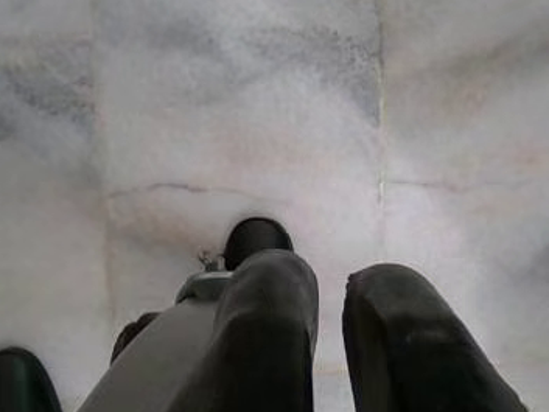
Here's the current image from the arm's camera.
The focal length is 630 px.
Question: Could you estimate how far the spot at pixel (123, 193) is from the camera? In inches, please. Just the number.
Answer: 24.9

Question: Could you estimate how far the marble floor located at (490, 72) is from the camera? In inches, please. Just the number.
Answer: 25.2

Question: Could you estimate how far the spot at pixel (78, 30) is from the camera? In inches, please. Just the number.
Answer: 24.8

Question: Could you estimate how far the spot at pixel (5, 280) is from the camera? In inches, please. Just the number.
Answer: 24.9

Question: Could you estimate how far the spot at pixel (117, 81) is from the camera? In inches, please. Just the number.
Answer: 24.9

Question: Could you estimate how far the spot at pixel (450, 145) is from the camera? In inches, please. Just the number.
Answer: 25.2

